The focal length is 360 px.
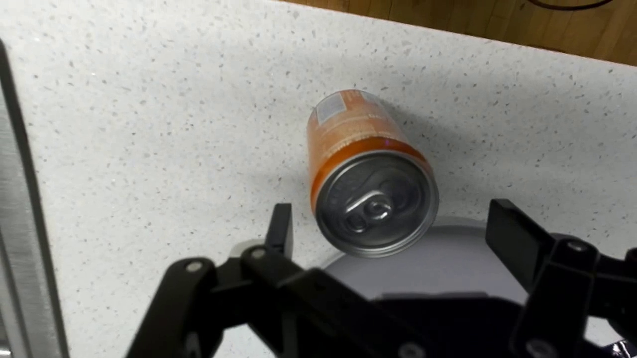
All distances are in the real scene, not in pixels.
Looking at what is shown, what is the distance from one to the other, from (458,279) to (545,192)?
0.326 feet

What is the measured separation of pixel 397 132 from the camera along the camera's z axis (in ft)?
0.550

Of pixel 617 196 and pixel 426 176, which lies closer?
pixel 426 176

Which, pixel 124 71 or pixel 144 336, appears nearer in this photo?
pixel 144 336

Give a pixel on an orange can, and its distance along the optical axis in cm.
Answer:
[371, 171], 15.0 cm

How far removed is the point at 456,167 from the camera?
268 mm

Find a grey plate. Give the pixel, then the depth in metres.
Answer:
(438, 269), 0.304 metres

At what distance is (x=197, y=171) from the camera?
0.257 metres

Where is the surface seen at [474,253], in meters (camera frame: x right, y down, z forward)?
(0.125, 0.065, 0.298)

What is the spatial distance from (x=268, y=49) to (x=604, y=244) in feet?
1.037

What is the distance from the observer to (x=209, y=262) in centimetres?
10.9

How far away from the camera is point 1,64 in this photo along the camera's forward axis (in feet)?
0.713

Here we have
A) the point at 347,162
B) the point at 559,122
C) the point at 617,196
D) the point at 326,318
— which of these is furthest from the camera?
the point at 617,196

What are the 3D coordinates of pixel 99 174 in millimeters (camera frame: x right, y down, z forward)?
(-155, 0, 253)

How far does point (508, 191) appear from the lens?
280 mm

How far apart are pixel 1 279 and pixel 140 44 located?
0.227 metres

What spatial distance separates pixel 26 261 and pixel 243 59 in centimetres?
23.0

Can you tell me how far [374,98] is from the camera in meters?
0.231

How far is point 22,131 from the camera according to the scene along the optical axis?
23.7 cm

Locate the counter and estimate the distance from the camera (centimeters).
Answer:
[174,125], 24.1 centimeters
